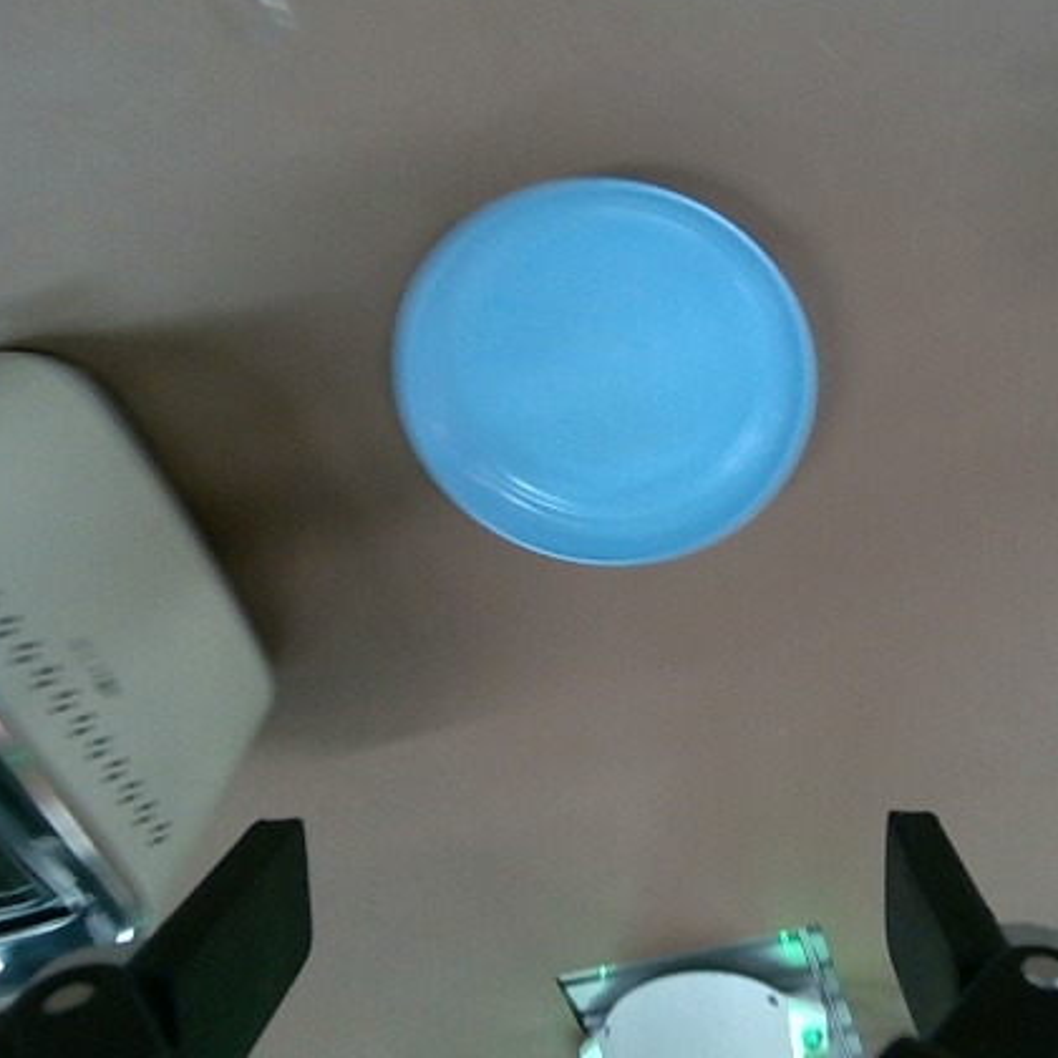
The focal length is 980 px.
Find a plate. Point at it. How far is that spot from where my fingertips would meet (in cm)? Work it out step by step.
Where the fingertips would meet: pixel (604, 832), depth ≈ 16.4 cm
Plate: pixel (603, 351), depth ≈ 47.6 cm
Ahead = object depth − fingertip depth = 47.6 − 16.4 = 31.2 cm
Right of the fingertips ≈ -2.0 cm
Down from the fingertips ≈ -11.7 cm
Total distance = √(ahead² + right² + down²) = √(31.2² + (-2.0)² + (-11.7)²) = 33.4 cm
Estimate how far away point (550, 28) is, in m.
0.420
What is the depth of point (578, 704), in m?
0.589
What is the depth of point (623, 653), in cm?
57.1
